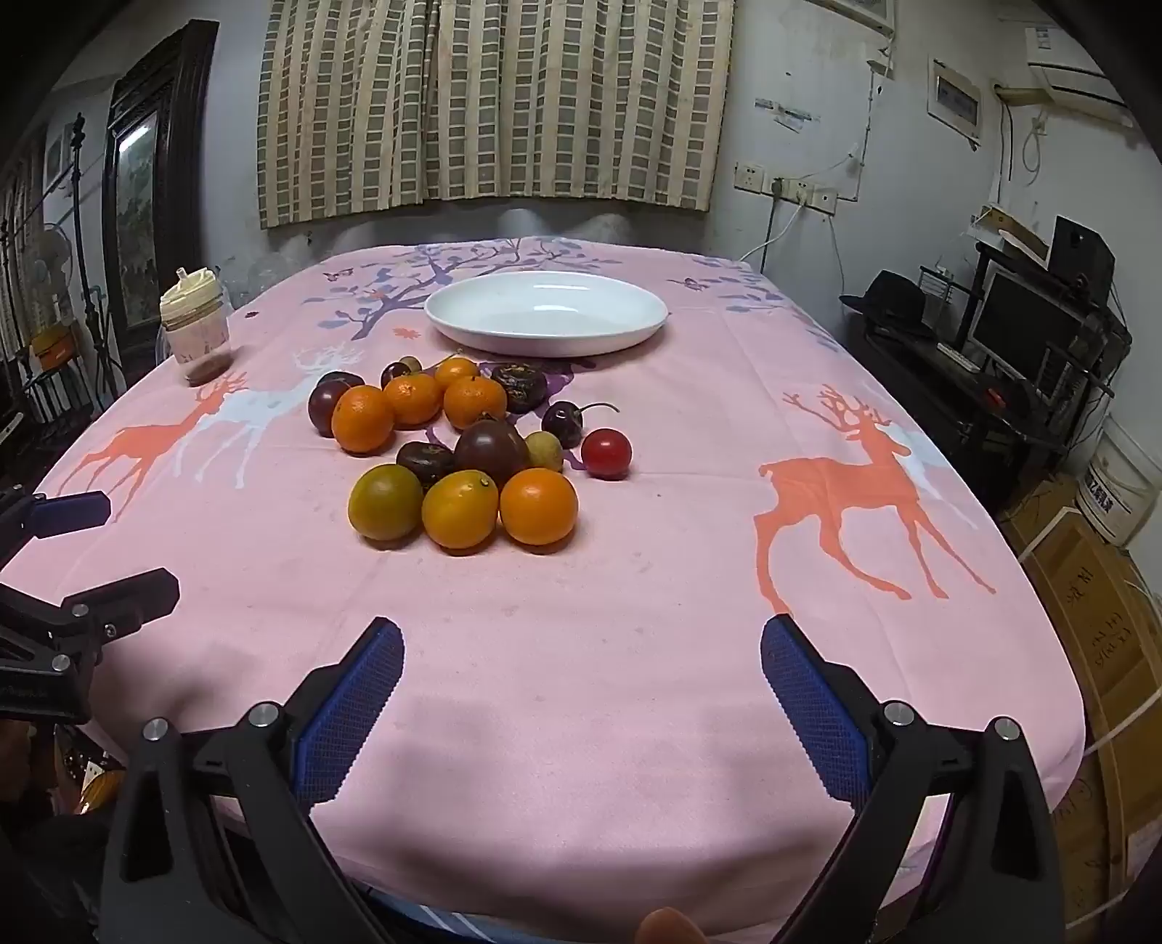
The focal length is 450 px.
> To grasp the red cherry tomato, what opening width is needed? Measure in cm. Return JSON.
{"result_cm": 2.9}
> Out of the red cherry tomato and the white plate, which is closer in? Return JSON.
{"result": "red cherry tomato"}
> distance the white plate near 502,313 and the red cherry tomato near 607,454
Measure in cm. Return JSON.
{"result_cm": 31.3}
